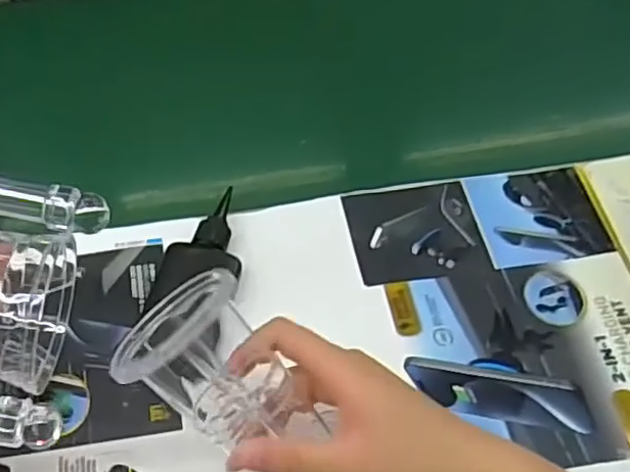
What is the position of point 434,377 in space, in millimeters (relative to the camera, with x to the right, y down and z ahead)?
(75, 94, 432)

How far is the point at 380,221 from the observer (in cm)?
49.3

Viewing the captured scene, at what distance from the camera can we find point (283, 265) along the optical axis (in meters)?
0.459

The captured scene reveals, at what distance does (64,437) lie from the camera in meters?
0.391

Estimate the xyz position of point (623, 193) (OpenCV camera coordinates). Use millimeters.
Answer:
(225, -29, 523)

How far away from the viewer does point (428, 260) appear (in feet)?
1.575

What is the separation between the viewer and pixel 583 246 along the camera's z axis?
1.632 ft

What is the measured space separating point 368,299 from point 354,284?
0.048 ft

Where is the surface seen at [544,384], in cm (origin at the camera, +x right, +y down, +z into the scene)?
(14.6, 9.8, 44.0)

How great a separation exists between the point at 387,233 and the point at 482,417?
14.4 cm

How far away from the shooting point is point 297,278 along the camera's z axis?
1.491 ft

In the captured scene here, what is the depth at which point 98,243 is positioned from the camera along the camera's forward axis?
0.463 metres

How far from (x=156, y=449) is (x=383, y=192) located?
25.0 cm

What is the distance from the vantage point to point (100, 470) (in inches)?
15.12

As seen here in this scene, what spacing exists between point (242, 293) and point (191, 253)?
5.0cm

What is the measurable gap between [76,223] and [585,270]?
354mm

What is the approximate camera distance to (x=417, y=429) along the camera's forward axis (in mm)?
302
